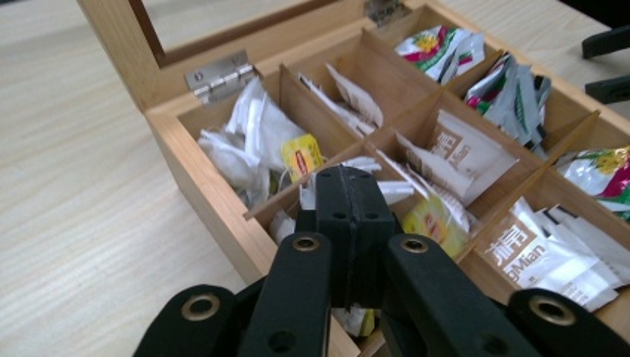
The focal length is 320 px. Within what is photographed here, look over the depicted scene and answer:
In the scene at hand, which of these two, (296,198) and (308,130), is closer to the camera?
(296,198)

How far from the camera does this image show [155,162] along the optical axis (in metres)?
0.236

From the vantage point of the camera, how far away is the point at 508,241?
166 millimetres

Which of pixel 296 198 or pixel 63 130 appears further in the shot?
pixel 63 130

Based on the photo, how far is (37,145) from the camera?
23.5 cm

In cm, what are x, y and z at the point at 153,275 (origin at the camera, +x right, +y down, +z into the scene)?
(-9.7, 5.9, 19.4)

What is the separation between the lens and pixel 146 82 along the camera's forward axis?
6.33 inches

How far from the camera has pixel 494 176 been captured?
0.184 metres

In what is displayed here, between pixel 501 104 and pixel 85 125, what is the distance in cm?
29.4

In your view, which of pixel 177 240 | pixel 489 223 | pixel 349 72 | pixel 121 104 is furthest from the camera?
pixel 121 104

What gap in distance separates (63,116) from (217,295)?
0.886 feet

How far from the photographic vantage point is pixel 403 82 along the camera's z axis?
0.212m

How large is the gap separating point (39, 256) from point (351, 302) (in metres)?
0.206

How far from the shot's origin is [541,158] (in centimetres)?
16.9

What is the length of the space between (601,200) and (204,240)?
0.231 meters

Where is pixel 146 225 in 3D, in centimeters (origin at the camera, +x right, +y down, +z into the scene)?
(-11.0, 3.0, 21.0)

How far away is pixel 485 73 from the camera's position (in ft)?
0.723

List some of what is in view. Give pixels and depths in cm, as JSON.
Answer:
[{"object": "yellow tag", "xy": [300, 155], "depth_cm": 17.4}]
